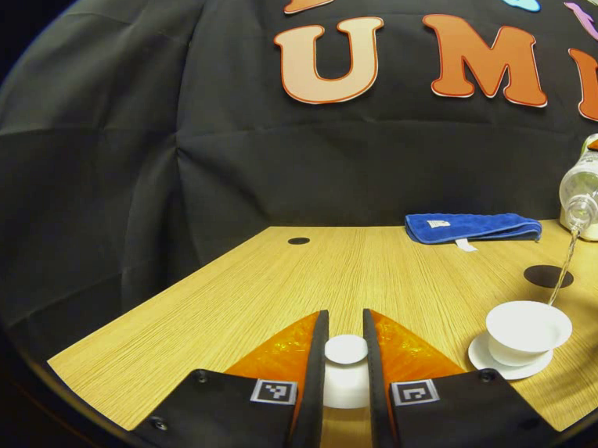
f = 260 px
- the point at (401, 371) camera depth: 0.080 m
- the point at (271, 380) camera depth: 0.083 m
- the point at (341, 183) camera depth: 0.667 m
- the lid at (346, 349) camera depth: 0.105 m
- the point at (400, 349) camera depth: 0.097 m
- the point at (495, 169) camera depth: 0.491 m
